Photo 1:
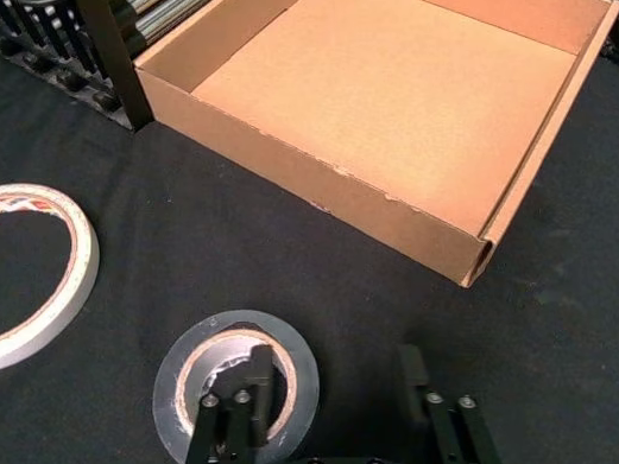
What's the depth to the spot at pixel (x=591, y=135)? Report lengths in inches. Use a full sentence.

The camera is separated from the spot at pixel (x=591, y=135) by 10.2 inches.

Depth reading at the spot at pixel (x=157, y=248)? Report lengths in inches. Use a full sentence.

The spot at pixel (x=157, y=248) is at a depth of 9.0 inches.

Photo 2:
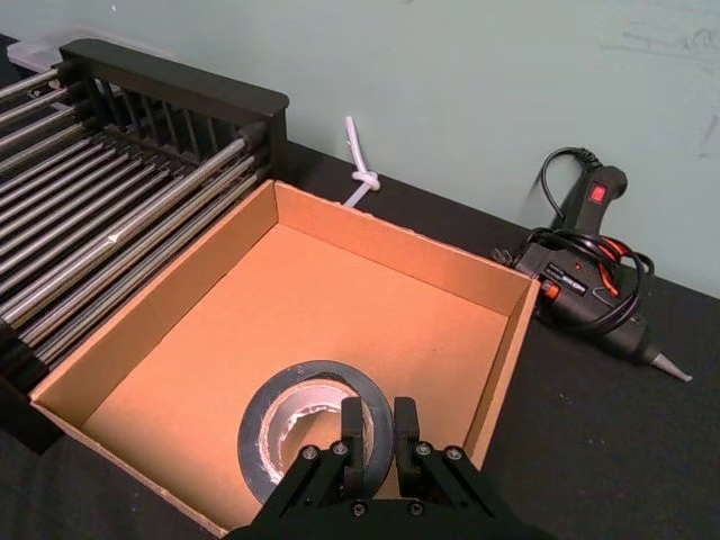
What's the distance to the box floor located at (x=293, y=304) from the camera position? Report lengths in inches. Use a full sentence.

Relative to the camera, the box floor located at (x=293, y=304) sits at a depth of 11.7 inches.

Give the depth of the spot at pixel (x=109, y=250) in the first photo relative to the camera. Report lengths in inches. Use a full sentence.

The camera is separated from the spot at pixel (x=109, y=250) in the first photo by 9.0 inches.

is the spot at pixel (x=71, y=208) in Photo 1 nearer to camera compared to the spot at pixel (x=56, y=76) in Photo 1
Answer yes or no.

yes

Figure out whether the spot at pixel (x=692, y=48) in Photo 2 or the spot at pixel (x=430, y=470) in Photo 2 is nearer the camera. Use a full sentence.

Between the spot at pixel (x=692, y=48) in Photo 2 and the spot at pixel (x=430, y=470) in Photo 2, the nearer to the camera turns out to be the spot at pixel (x=430, y=470) in Photo 2.

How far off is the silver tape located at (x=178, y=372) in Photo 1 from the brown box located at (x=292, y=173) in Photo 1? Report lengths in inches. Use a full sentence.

The estimated distance from the silver tape located at (x=178, y=372) in Photo 1 to the brown box located at (x=292, y=173) in Photo 1 is 4.1 inches.

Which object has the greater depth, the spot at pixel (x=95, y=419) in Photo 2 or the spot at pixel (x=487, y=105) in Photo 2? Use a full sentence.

Seen from the camera, of the spot at pixel (x=95, y=419) in Photo 2 and the spot at pixel (x=487, y=105) in Photo 2 the further one is the spot at pixel (x=487, y=105) in Photo 2.

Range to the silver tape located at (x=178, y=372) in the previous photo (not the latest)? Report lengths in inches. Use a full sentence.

Along the camera's viewing axis, the silver tape located at (x=178, y=372) in the previous photo (not the latest) is 7.2 inches out.

